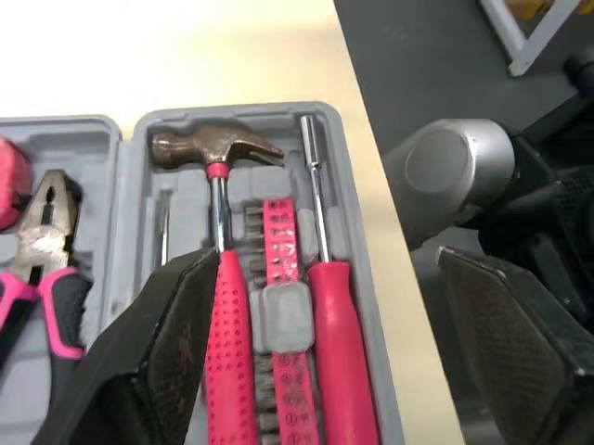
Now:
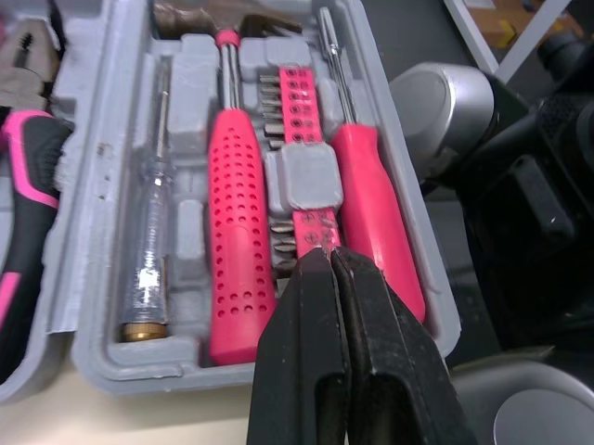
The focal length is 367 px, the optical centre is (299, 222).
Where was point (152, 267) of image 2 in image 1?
hidden
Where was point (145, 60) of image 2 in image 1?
[146, 206]
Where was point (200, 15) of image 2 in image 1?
[192, 149]
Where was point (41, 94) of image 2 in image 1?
[64, 248]
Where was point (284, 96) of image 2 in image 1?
[266, 233]
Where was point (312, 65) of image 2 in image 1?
[293, 191]
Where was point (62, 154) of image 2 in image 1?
[84, 311]
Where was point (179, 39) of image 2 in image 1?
[176, 170]
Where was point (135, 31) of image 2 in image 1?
[137, 176]
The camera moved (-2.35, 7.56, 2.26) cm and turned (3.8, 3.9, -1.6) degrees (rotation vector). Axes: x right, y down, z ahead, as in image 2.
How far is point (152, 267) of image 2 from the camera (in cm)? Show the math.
In image 1: hidden, so can't triangulate
Estimated depth ≈ 12.5 cm
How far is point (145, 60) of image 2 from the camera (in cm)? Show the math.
In image 1: (146, 206)
Lens distortion: small
Corrected for the turn = (146, 206) rotated by (-3.8, -3.9, 1.6) degrees = (116, 225)
Parallax in y = 225 - 60 = 165 px
Pixels from centre = 225 - 222 = 3 px
Depth = (focal length * move down - pixels from centre * move ahead) / parallax = (367 * 7.56 - 3 * 2.26) / 165 = (2774.52 - 6.78) / 165 = 2767.74 / 165 = 16.8 cm
